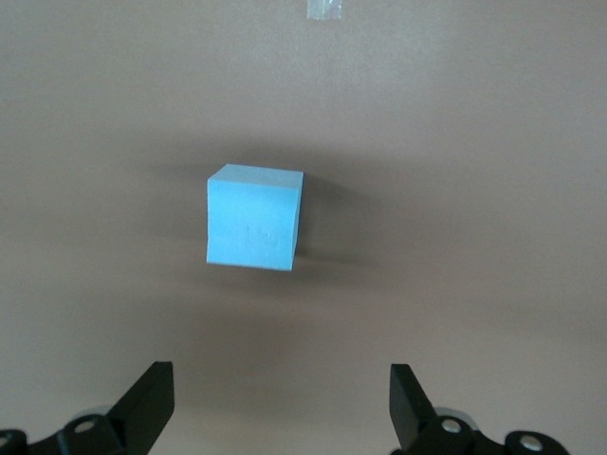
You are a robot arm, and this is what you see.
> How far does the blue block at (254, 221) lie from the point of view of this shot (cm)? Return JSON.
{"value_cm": 21.1}
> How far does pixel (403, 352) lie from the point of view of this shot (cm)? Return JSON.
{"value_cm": 34.1}
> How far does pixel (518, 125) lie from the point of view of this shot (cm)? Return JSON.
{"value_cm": 26.6}
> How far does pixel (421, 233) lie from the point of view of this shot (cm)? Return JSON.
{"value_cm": 29.8}
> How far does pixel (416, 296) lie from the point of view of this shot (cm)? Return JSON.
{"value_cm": 32.0}
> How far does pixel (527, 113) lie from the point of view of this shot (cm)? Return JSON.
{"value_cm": 26.2}
